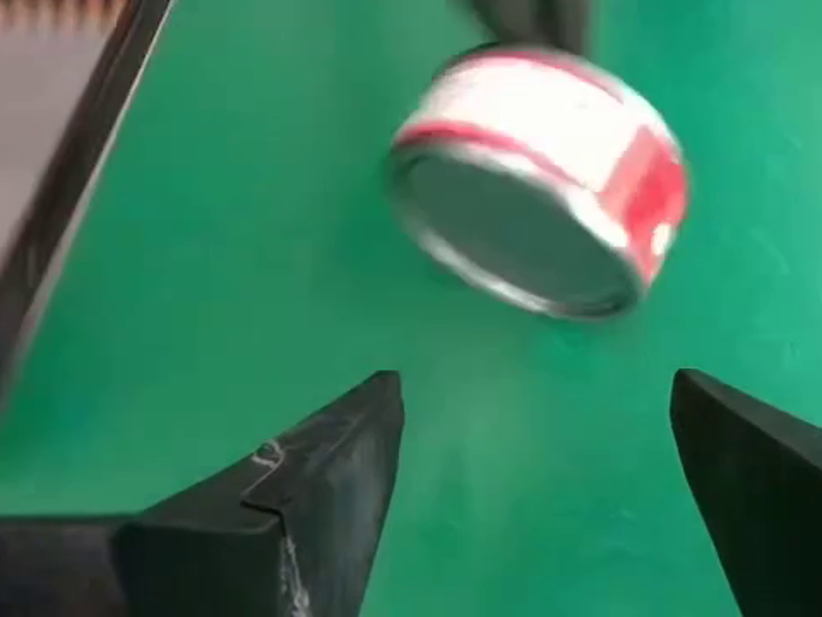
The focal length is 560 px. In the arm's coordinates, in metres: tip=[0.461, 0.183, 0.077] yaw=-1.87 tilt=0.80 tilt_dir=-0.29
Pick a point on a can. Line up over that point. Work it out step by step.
Can: pixel (543, 179)
Spot straight below the gripper: (527, 466)
Gap right in the picture: about 0.001 m
Gap up in the picture: about 0.051 m
Picture right, in the arm's axes = (cos(yaw), sin(yaw)) = (cos(-1.87), sin(-1.87)) = (-0.295, -0.956)
Picture up, in the arm's axes = (-sin(yaw), cos(yaw)) = (0.956, -0.295)
Move = gap right * picture right + gap up * picture up = 0.001 * (-0.295, -0.956) + 0.051 * (0.956, -0.295) = (0.048, -0.016) m
New position = tip + move = (0.461, 0.183) + (0.048, -0.016) = (0.509, 0.167) m
Distance to move = sqrt(0.048^2 + (-0.016)^2) = 0.051 m
Lined up to begin with (within 0.02 m)? 0.051 >= 0.02, so no
